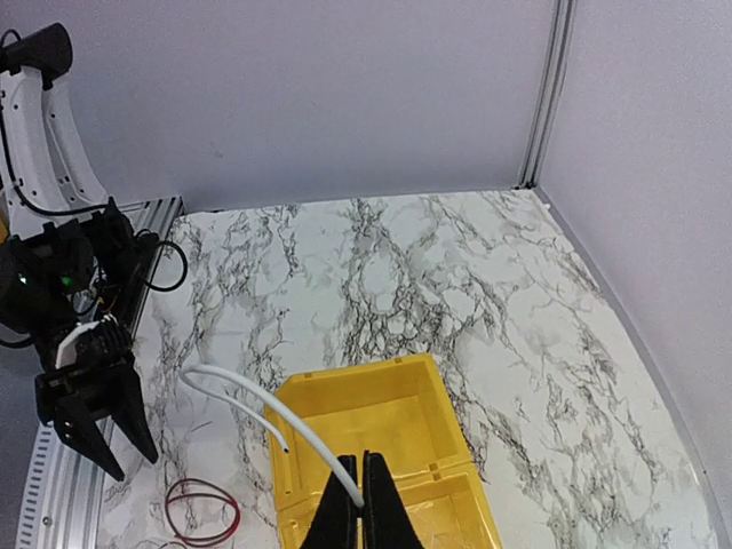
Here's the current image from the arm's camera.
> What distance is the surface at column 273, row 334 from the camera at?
0.498 m
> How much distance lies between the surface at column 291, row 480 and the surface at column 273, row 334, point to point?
0.210 m
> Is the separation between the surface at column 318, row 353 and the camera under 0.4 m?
no
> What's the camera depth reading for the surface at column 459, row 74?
0.629 m
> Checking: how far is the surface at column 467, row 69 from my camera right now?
0.622 m
